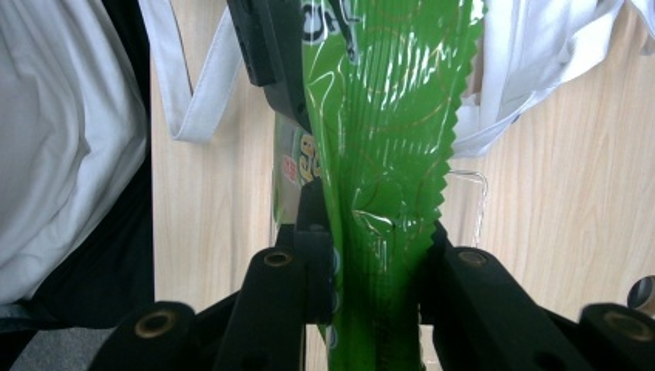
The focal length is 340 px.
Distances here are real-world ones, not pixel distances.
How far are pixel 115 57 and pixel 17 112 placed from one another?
9.1cm

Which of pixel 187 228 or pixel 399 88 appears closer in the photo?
pixel 399 88

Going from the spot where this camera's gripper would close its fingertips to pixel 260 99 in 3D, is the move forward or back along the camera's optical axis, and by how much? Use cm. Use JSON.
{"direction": "forward", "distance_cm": 18.2}

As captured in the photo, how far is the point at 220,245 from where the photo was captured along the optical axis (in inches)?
12.29

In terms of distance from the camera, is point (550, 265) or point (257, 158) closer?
point (257, 158)

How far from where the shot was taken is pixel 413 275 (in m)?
0.077

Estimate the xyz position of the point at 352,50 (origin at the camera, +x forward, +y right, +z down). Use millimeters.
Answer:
(63, 5, -25)

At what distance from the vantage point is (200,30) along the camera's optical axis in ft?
0.912

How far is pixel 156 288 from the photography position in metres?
0.314

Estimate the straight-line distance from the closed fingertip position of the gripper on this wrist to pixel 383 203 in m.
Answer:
0.041

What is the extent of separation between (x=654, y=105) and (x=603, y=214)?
0.373ft

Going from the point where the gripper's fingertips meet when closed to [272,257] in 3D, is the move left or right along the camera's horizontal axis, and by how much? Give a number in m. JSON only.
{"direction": "left", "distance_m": 0.021}

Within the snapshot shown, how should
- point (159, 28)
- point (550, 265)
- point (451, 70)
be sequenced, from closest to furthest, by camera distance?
point (451, 70) < point (159, 28) < point (550, 265)

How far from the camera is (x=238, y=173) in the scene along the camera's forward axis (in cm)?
30.3

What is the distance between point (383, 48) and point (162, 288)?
1.065 feet

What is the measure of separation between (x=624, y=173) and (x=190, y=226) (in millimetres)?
428

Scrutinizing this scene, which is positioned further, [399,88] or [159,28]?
[159,28]

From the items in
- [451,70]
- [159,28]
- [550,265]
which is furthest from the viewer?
[550,265]

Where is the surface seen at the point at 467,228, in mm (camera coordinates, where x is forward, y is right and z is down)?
(330, 138, 42)

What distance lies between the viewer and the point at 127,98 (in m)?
0.322

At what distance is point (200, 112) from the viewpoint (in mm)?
238

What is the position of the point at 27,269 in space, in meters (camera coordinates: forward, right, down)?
(0.334, -0.300, 0.085)

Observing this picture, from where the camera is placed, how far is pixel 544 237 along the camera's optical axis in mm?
339

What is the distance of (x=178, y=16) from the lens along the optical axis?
0.902 ft

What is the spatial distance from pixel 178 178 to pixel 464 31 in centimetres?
28.7

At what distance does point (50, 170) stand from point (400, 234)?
350 mm

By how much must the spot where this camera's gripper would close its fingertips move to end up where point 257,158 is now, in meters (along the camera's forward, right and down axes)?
(0.190, -0.071, -0.031)
